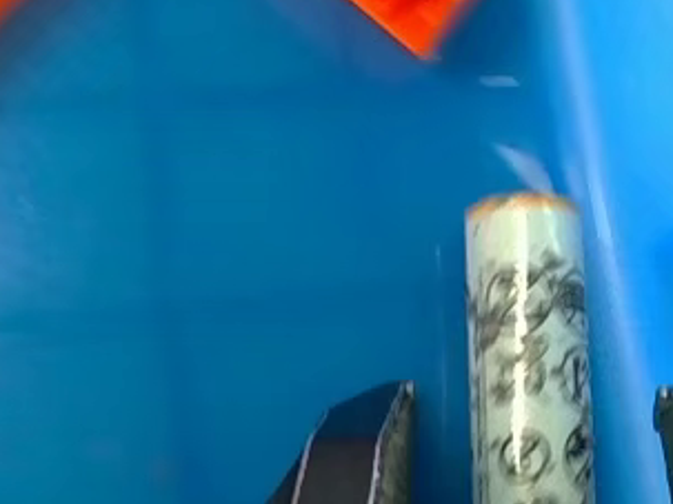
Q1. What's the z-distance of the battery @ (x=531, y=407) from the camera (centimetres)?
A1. 9.2 cm

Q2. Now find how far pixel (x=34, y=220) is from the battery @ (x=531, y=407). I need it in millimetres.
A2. 59 mm

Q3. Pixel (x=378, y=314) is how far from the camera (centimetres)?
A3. 10.3 cm

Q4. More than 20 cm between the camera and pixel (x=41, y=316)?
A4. No

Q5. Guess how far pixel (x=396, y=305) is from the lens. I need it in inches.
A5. 4.1 in

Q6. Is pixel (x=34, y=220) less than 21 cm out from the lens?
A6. Yes

